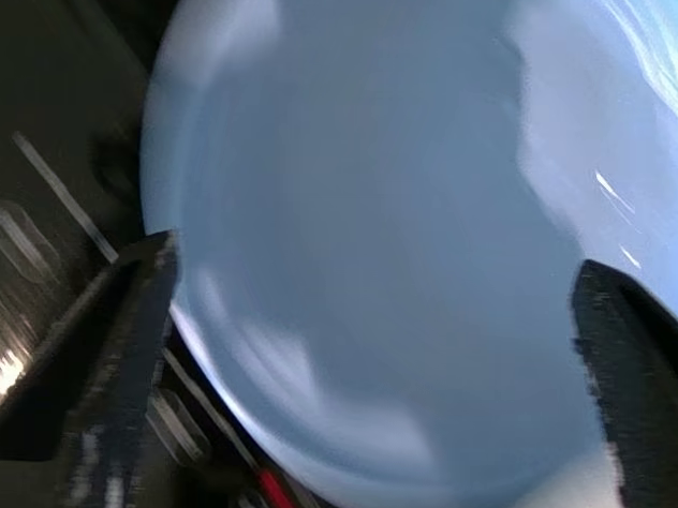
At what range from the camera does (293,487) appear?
0.760 ft

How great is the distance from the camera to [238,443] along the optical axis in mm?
226

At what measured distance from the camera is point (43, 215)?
0.672ft

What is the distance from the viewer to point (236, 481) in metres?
0.227

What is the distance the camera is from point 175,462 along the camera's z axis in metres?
0.222

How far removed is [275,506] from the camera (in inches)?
9.09

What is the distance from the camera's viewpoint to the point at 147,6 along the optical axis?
0.206m

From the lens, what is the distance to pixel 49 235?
0.205m

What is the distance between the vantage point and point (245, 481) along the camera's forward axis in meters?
0.228
